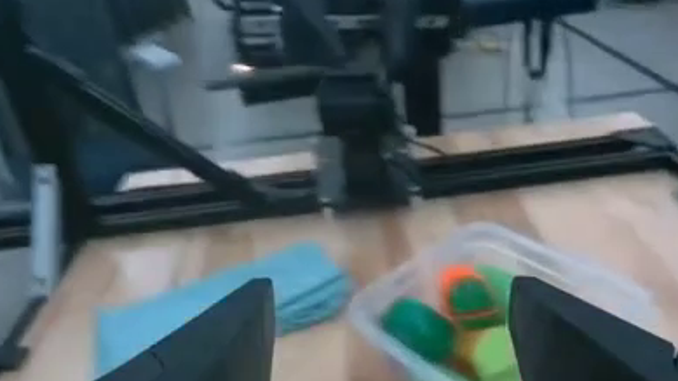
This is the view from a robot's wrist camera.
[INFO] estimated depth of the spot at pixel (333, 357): 0.479 m
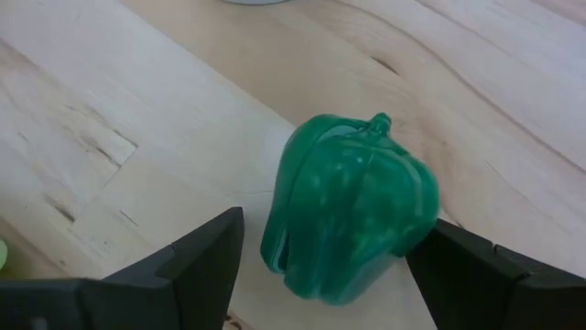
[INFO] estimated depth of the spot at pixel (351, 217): 0.076 m
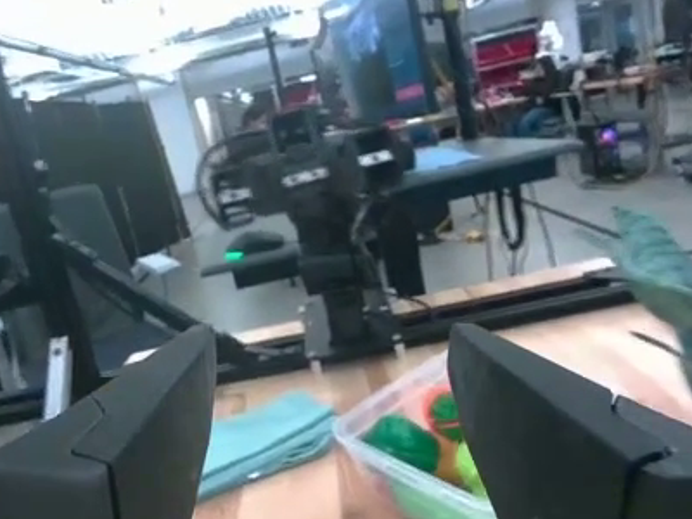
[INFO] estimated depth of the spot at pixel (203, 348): 0.091 m
